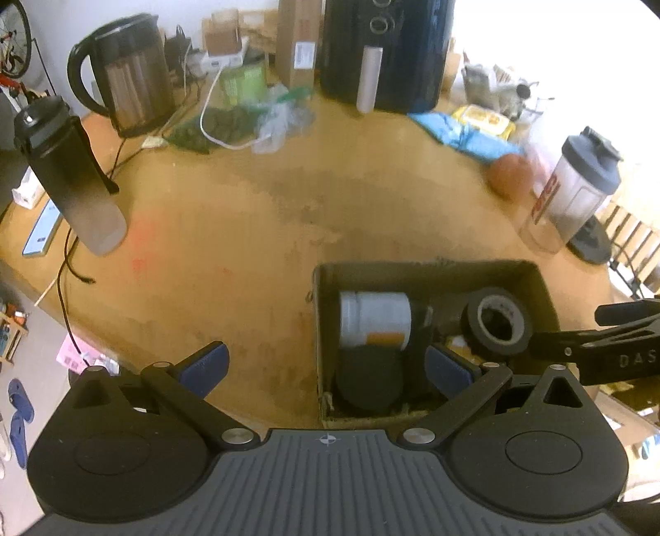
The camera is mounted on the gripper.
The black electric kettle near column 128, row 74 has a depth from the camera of forty-one centimetres.
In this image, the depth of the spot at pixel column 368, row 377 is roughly twenty-four centimetres.
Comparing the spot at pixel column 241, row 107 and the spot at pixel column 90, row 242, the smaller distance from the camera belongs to the spot at pixel column 90, row 242.
